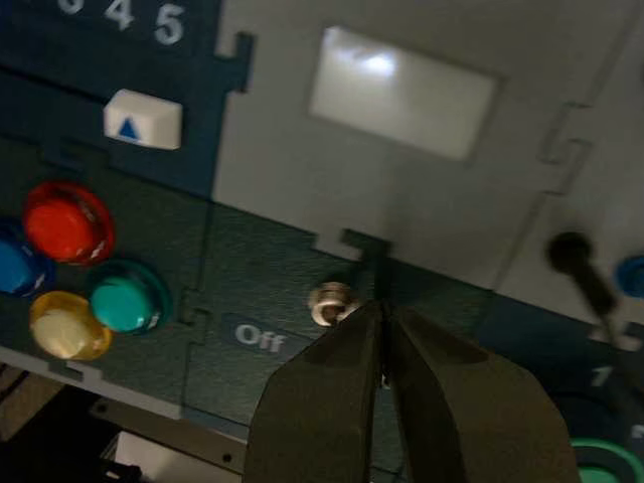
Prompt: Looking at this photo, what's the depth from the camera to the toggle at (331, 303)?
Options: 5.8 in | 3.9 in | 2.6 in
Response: 5.8 in

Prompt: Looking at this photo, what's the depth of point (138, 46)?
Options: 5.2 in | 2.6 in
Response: 5.2 in

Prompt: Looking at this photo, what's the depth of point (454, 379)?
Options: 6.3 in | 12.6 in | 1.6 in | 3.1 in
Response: 3.1 in

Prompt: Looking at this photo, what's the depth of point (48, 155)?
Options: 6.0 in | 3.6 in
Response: 6.0 in

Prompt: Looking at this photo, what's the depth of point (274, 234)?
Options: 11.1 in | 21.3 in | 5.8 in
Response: 5.8 in

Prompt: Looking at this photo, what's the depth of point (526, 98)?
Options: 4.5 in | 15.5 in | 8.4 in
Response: 4.5 in

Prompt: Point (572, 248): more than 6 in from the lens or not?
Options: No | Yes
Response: No

